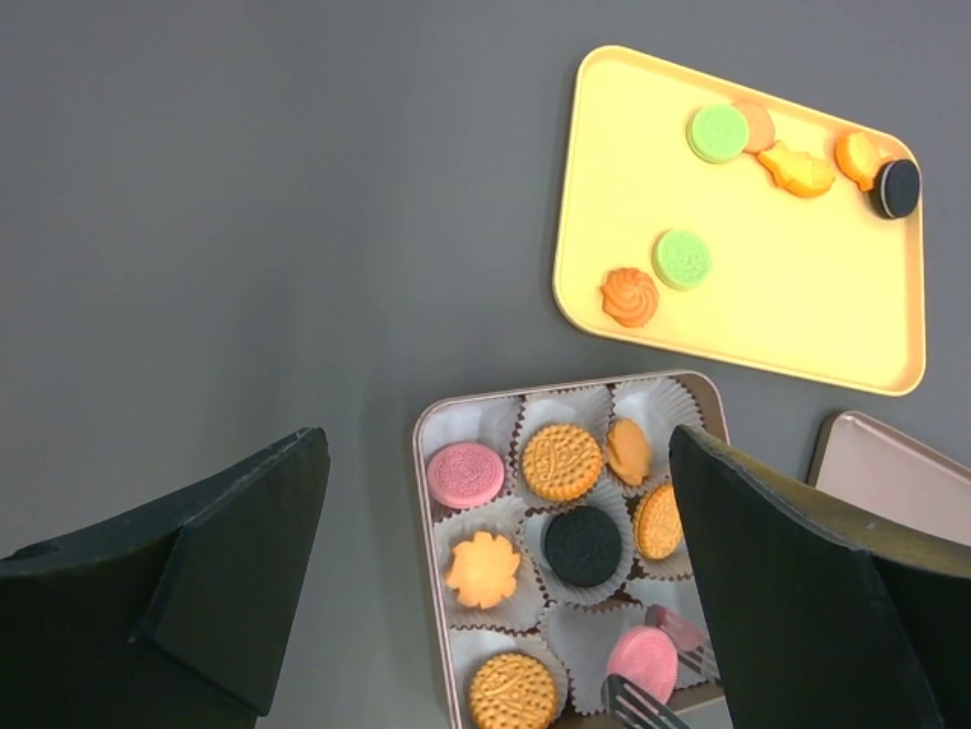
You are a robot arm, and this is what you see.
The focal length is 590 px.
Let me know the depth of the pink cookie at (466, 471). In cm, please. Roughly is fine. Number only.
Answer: 34
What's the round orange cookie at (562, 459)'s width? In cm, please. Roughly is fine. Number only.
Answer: 5
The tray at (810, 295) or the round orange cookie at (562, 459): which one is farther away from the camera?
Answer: tray
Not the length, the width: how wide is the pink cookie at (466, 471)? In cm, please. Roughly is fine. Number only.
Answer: 4
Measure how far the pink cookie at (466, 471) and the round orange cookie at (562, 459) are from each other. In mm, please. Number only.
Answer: 58
